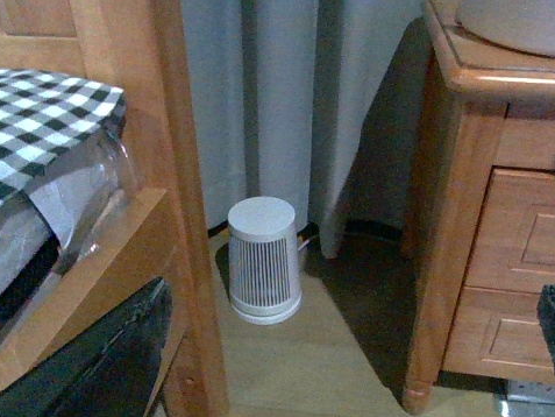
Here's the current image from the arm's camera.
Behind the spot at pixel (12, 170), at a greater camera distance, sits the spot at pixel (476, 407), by 39 centimetres.
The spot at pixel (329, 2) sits 72 centimetres from the camera.
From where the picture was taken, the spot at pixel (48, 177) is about 30 centimetres away.
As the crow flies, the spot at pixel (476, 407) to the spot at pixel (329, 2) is 65 centimetres.
